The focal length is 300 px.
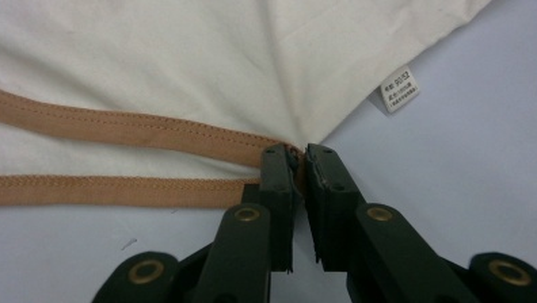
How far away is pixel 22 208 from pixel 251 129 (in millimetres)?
96

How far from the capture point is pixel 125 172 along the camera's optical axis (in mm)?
121

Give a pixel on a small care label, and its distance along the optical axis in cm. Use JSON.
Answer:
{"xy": [397, 88], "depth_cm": 15.9}

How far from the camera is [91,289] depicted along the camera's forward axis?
0.118m

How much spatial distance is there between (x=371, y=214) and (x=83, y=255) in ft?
0.373

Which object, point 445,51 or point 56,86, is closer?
point 56,86

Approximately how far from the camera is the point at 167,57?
0.132m

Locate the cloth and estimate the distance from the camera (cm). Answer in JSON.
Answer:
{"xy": [190, 58], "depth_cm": 13.4}

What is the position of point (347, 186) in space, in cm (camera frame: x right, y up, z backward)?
(2.1, -0.9, -7.9)

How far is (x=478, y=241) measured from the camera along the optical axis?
0.497 ft

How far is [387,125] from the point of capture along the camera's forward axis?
158mm

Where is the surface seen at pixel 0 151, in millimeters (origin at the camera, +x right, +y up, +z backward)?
(-104, 0, -115)

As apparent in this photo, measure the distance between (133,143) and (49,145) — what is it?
0.109 ft

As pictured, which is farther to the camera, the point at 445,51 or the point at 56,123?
the point at 445,51

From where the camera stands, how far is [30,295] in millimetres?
118

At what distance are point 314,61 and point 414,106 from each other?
0.063 m

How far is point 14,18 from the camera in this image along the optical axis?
0.413ft

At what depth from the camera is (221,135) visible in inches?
4.83
